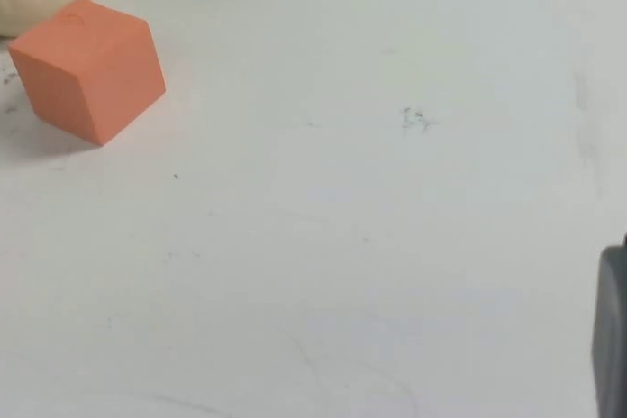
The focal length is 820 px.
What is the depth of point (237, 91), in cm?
32.0
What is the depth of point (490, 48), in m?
0.333
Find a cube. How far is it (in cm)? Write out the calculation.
Position in the image: (85, 59)
Endpoints: (33, 108), (150, 32)
Size in the image = sqrt((150 - 33)**2 + (108 - 32)**2) = 140 px
Actual size ~ 5.3 cm
Depth = focal length * actual size / size in the image = 820 * 5.3 / 140 = 31.0 cm
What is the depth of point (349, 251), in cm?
26.1
